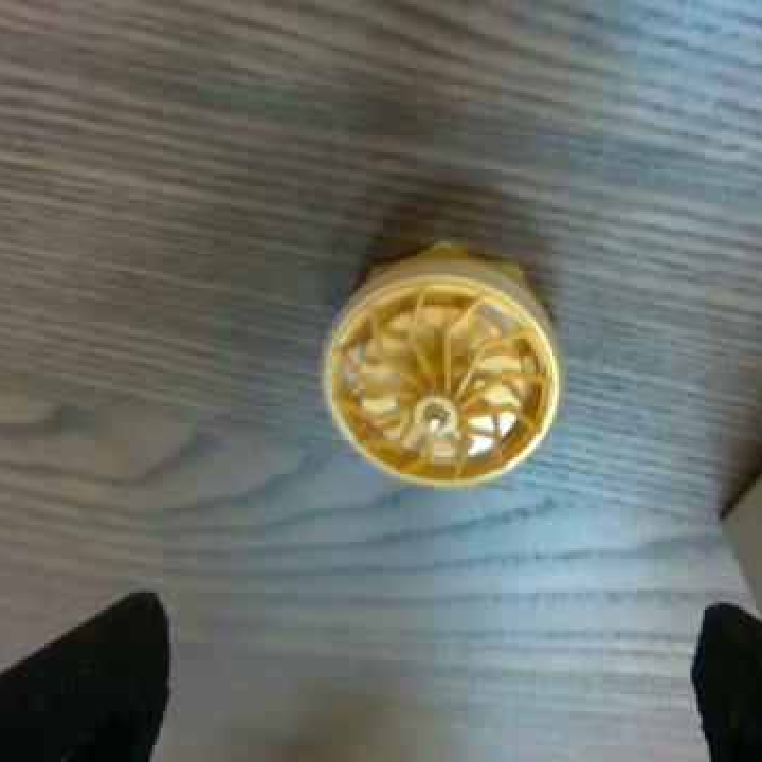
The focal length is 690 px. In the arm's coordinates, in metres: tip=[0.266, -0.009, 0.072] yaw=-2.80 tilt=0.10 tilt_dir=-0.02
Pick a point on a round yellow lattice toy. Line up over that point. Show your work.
Round yellow lattice toy: at (441, 371)
Going straight down, the gripper lands at: (457, 438)
Gap right in the image ≈ -0.004 m
Gap up in the image ≈ 0.014 m
Image right, in the arm's axes = (cos(yaw), sin(yaw)) = (cos(-2.80), sin(-2.80)) = (-0.942, -0.335)
Image up, in the arm's axes = (-sin(yaw), cos(yaw)) = (0.335, -0.942)
Move = gap right × image right + gap up × image up = -0.004 × (-0.942, -0.335) + 0.014 × (0.335, -0.942) = (0.008, -0.012) m
Target = tip + move = (0.266, -0.009) + (0.008, -0.012) = (0.274, -0.021) m
Length of the move = √(0.008² + (-0.012)²) = 0.014 m
Lined up before moving (within 0.02 m)? 0.014 < 0.02, so yes
